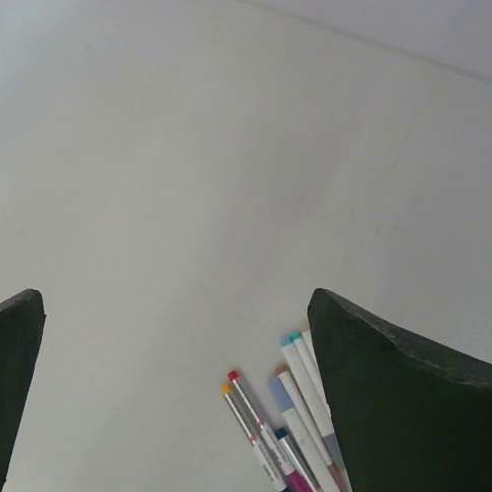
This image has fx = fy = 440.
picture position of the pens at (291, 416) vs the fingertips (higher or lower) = lower
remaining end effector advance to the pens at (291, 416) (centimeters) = 5.0
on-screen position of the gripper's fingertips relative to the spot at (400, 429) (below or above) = above
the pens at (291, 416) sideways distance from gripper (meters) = right by 0.102
